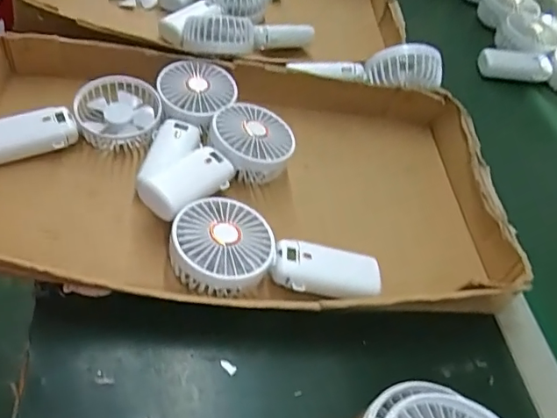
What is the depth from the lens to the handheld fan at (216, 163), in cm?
48.9
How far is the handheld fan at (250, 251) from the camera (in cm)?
43.2
